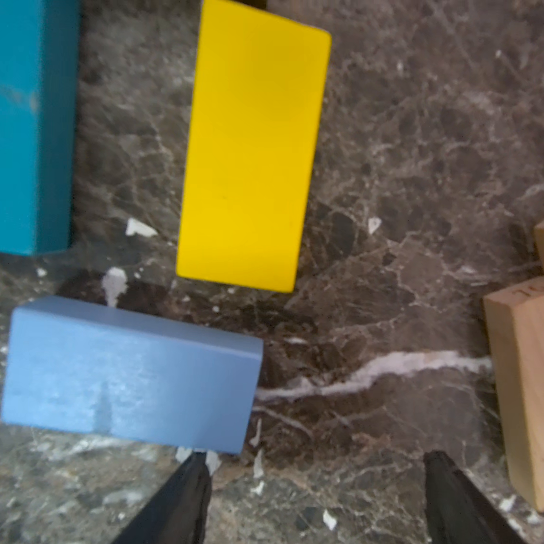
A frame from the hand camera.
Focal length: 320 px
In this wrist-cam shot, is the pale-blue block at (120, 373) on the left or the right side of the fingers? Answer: I'd say left.
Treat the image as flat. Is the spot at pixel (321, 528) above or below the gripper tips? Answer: In the image, the spot at pixel (321, 528) is below the gripper tips.
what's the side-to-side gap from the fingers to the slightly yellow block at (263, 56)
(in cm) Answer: Estimate: 1.3 centimetres left.
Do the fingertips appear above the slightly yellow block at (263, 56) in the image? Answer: No.
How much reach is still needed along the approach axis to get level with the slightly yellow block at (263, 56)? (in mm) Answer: 26 millimetres forward.
